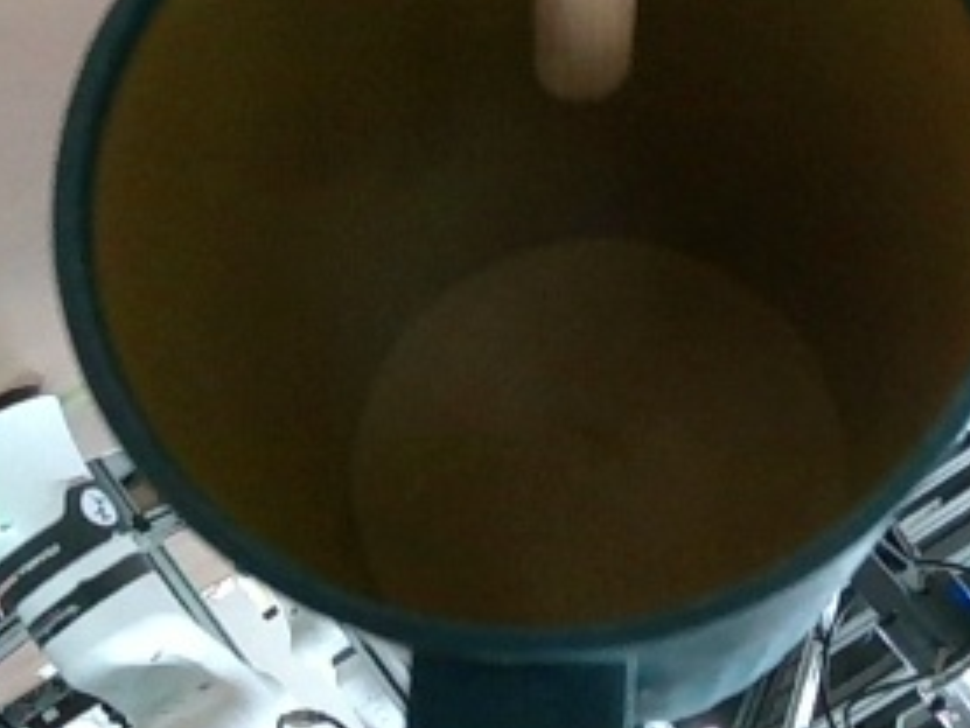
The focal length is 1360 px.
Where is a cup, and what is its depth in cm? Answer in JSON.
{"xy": [562, 393], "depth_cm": 20.0}
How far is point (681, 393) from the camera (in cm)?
19.8
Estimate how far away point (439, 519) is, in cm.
19.5
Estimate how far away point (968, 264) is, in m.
0.129
